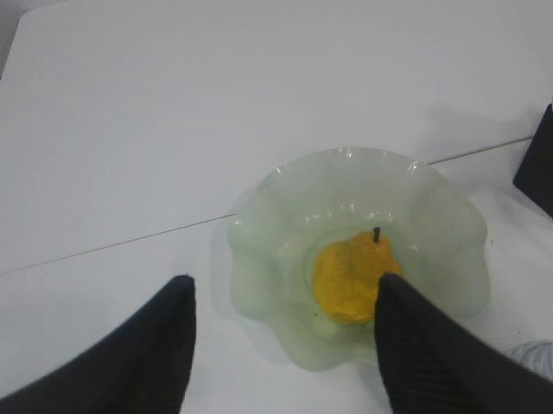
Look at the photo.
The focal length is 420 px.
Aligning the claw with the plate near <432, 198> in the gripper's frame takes 13.8 centimeters right and 7.2 centimeters down.
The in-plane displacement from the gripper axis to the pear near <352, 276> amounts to 5.5 centimeters right and 10.3 centimeters down.
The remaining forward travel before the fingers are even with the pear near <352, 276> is 18.0 centimeters.
